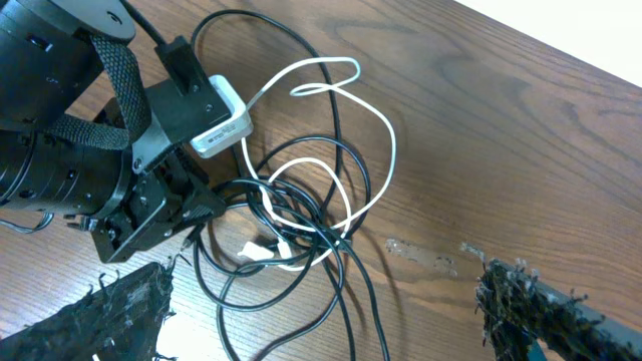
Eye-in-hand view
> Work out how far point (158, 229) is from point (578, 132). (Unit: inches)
18.2 in
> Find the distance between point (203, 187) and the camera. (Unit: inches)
9.6 in
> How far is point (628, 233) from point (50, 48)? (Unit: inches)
21.1 in
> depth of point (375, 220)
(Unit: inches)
13.3 in
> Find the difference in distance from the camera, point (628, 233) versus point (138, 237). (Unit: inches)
6.6 in
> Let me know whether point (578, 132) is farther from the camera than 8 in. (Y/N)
Y
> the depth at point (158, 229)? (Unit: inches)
8.4 in
